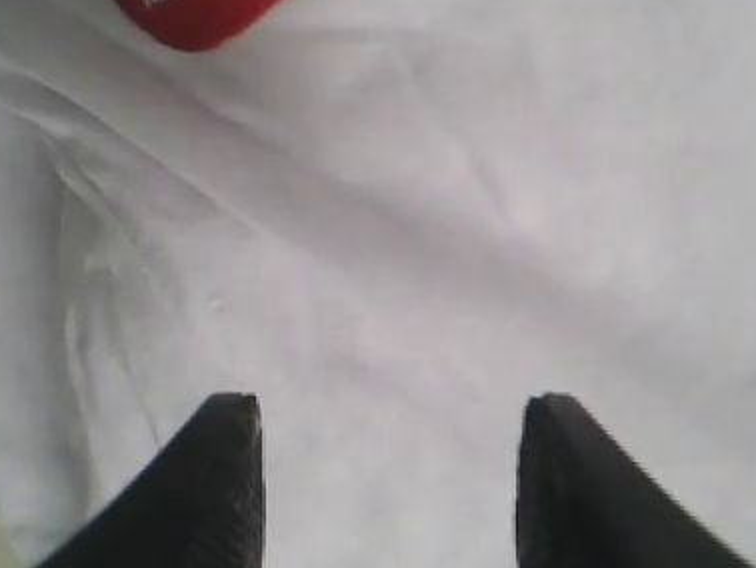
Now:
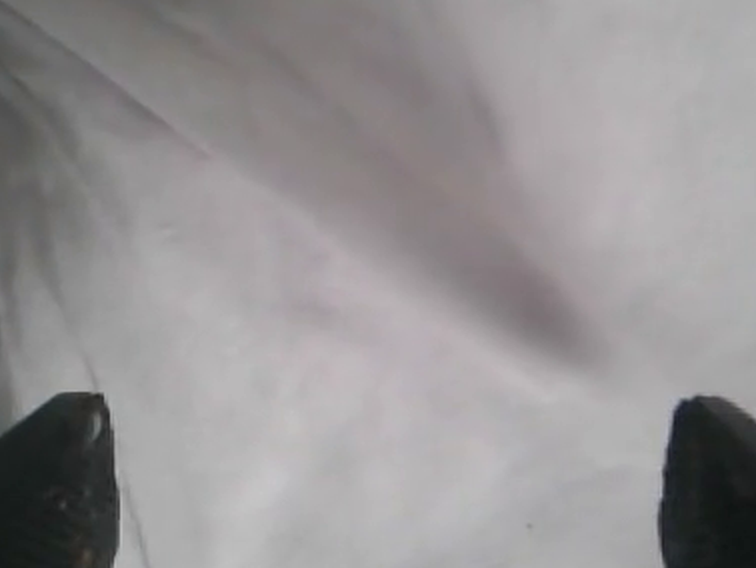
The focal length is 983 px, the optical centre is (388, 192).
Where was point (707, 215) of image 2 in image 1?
[702, 258]
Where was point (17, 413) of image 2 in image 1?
[96, 469]
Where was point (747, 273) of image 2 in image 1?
[746, 310]
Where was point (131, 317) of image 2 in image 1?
[190, 379]
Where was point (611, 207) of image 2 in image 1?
[609, 255]
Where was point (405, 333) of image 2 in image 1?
[430, 380]
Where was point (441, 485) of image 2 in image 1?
[475, 522]
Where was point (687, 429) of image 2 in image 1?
on the gripper
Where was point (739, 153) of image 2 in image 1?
[725, 199]
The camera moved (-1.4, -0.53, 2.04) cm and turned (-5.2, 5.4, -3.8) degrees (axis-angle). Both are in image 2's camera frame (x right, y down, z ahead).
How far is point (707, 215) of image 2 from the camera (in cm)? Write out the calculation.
Same point in image 1: (702, 258)
Lens distortion: small
Without the rotation = (702, 258) rotated by (5.2, -5.4, 3.8) degrees = (600, 185)
Parallax in x = 600 - 707 = -107 px
Pixels from centre = 600 - 388 = 212 px
Depth = (focal length * move right - pixels from centre * move ahead) / parallax = (983 * (-1.4) - 212 * 2.04) / (-107) = (-1376.2 - 432.48) / (-107) = -1808.68 / (-107) = 16.9 cm
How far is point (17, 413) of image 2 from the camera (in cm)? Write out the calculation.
Same point in image 1: (96, 469)
Lens distortion: small
Without the rotation = (96, 469) rotated by (5.2, -5.4, 3.8) degrees = (-16, 359)
Parallax in y = 359 - 413 = -54 px
Pixels from centre = 359 - 192 = 167 px
Depth = (focal length * move down - pixels from centre * move ahead) / parallax = (983 * (-0.53) - 167 * 2.04) / (-54) = (-520.99 - 340.68) / (-54) = -861.67 / (-54) = 16.0 cm
